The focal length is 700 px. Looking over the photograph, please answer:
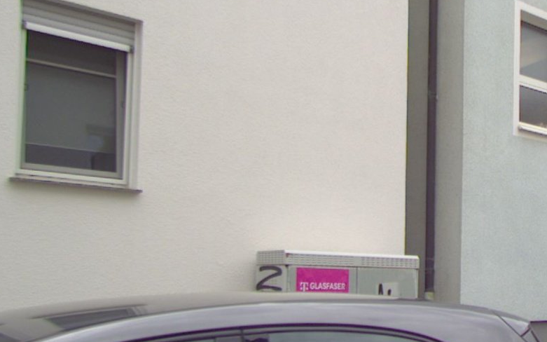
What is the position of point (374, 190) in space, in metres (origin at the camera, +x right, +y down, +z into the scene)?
(0.99, 0.18, 6.80)

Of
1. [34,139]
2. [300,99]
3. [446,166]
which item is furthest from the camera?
[446,166]

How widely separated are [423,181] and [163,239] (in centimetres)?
343

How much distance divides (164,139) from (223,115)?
0.56m

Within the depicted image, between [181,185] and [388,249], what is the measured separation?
2168 millimetres

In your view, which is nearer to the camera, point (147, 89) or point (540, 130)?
point (147, 89)

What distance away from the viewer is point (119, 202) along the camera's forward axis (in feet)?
18.3

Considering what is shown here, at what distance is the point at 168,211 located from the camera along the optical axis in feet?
18.9

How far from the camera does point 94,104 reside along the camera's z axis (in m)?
5.82

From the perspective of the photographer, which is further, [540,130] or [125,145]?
[540,130]

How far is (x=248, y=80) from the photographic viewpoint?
6.23 metres

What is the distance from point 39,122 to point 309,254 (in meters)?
2.19

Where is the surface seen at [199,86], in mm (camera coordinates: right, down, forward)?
(-575, -652, 6005)

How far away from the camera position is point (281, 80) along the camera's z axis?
643 centimetres

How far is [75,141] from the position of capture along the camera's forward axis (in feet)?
18.7

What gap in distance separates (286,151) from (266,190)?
0.40 metres

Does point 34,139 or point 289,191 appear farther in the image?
point 289,191

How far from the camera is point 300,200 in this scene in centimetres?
636

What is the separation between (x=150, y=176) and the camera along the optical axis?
573cm

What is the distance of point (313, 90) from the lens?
6.56 metres

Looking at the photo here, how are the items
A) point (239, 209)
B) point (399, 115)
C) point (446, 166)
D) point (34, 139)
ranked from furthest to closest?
point (446, 166), point (399, 115), point (239, 209), point (34, 139)

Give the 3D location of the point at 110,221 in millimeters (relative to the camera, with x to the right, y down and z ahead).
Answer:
(-1190, 377, 5515)

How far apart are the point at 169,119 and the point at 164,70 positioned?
0.37 metres
